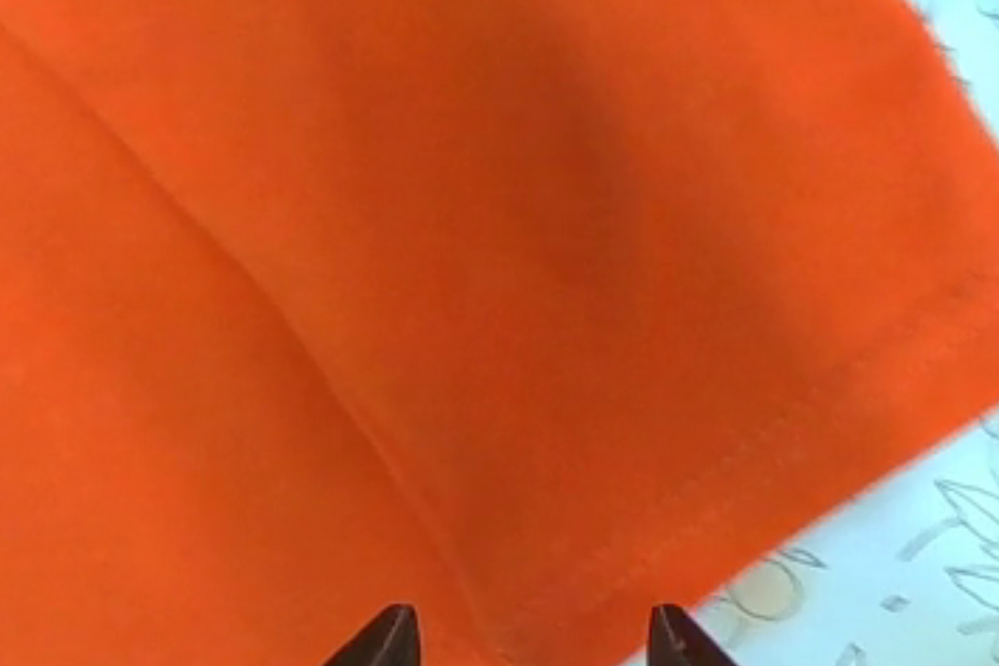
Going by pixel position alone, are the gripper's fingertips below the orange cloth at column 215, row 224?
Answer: yes
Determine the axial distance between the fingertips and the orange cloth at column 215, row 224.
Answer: approx. 5.4 cm
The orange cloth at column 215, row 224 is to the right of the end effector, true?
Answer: no
